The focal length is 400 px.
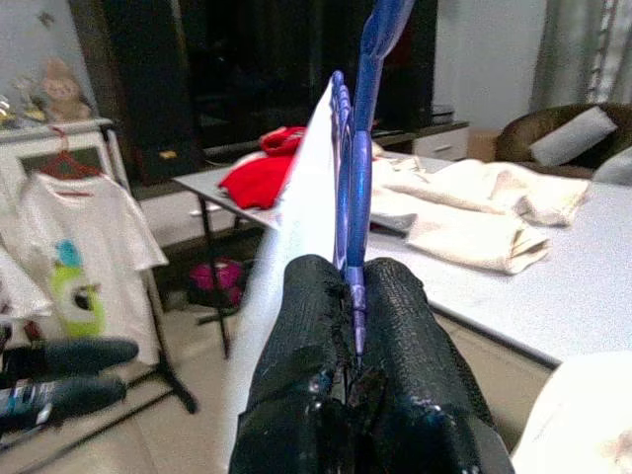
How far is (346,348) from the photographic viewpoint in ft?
0.218

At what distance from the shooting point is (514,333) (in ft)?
1.476

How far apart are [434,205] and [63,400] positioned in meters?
0.598

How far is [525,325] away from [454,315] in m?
0.079

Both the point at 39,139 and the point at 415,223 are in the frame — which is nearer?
the point at 415,223

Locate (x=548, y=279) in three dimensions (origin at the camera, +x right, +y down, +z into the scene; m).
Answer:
(0.314, 0.066, 0.541)

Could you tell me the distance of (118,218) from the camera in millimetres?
1006

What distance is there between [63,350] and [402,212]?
1.794ft

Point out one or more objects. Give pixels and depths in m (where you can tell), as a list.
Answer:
- green cartoon (83, 314): 1.029 m
- red hanger (64, 163)

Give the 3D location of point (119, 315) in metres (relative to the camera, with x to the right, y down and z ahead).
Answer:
(-0.526, 0.225, 1.064)

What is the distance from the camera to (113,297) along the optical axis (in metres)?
1.047

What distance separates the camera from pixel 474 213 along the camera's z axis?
25.89 inches

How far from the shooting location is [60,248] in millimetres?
979

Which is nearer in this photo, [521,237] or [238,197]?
[521,237]

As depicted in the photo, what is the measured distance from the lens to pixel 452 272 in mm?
587

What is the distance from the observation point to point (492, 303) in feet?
1.656

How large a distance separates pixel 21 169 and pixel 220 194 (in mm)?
462

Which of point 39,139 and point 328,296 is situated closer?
point 328,296
